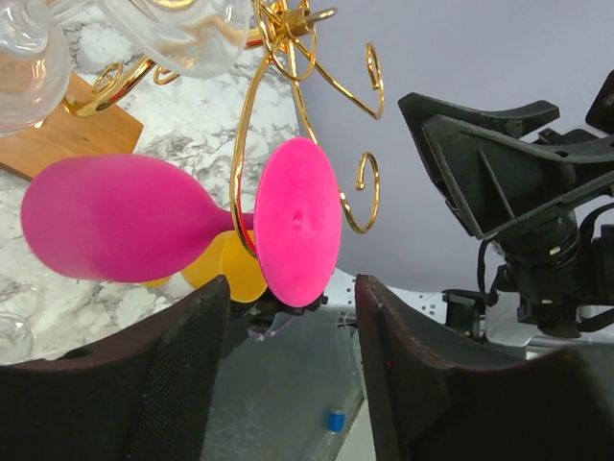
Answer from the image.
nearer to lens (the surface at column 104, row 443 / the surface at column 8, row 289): the surface at column 104, row 443
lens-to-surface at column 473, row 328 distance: 568 mm
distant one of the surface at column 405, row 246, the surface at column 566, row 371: the surface at column 405, row 246
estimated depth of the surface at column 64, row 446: 54 mm
